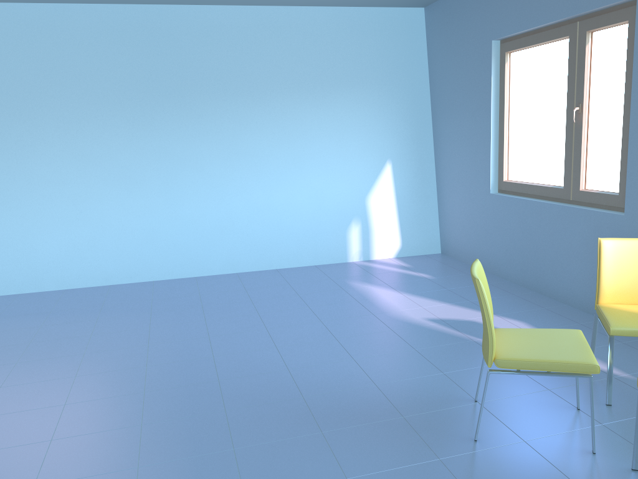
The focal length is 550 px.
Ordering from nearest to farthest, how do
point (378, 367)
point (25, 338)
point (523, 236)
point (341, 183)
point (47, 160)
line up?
point (378, 367) < point (25, 338) < point (523, 236) < point (47, 160) < point (341, 183)

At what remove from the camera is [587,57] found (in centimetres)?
365

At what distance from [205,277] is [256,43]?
2.26 metres

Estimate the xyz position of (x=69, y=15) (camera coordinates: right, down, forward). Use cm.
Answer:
(-217, -194, 480)

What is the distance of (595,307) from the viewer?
286cm

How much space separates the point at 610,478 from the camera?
2036mm

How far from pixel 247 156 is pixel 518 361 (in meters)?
3.61

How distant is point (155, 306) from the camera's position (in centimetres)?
441

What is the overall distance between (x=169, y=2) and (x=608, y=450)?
472 cm

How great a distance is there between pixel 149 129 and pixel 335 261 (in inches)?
85.1

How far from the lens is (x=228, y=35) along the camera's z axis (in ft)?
16.9

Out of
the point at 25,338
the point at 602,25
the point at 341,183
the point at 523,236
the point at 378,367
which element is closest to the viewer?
the point at 378,367

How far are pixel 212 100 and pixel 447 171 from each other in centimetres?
238

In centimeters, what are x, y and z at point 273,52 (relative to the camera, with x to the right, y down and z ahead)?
(-44, -178, 527)

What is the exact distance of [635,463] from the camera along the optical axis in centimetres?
206

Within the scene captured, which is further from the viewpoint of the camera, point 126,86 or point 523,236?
point 126,86

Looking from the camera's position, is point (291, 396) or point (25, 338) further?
point (25, 338)

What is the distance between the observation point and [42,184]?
16.0 feet

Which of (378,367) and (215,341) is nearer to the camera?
(378,367)

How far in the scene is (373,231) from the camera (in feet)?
18.4

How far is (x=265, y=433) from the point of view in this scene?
8.06ft

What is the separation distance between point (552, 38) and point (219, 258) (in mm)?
3378

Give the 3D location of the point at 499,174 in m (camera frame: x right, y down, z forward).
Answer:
(1.55, -0.56, 4.72)
